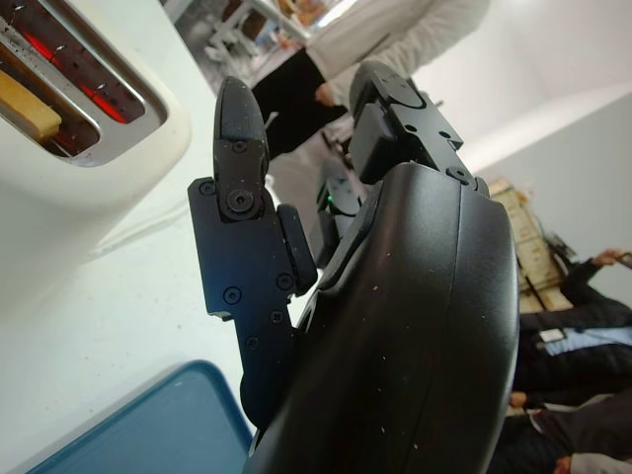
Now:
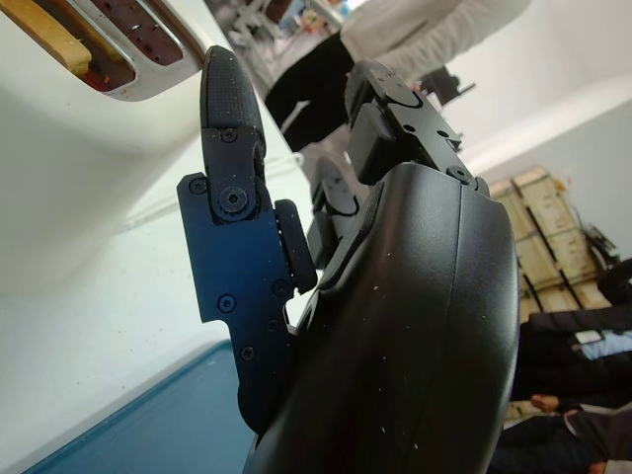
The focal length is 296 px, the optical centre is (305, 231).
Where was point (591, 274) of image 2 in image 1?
[554, 279]
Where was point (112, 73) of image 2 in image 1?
[79, 132]
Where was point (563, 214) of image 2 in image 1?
[526, 224]
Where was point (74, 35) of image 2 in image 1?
[45, 102]
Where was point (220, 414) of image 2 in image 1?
[186, 432]
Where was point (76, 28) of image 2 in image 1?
[47, 96]
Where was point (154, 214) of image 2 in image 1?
[122, 241]
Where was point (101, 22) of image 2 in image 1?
[69, 90]
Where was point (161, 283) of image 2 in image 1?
[128, 309]
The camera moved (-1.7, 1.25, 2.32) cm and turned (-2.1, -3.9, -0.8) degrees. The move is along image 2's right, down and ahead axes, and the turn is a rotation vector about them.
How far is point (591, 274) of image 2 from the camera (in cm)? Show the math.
Same point in image 1: (554, 279)
Lens distortion: small
With the camera's turn undone = (554, 279) rotated by (2.1, 3.9, 0.8) degrees = (588, 274)
Disparity in x = 588 - 591 = -3 px, too small to triangulate
Depth: about 236.4 cm
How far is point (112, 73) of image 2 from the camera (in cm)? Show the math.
Same point in image 1: (79, 132)
Lens distortion: small
With the camera's turn undone = (79, 132) rotated by (2.1, 3.9, 0.8) degrees = (108, 122)
Disparity in y = 122 - 73 = 49 px
Pixels from centre = 122 - 231 = -109 px
Depth = (focal length * move down - pixels from centre * move ahead) / disparity = (296 * 1.25 - (-109) * 2.32) / 49 = (370 - (-252.88)) / 49 = 622.88 / 49 = 12.7 cm
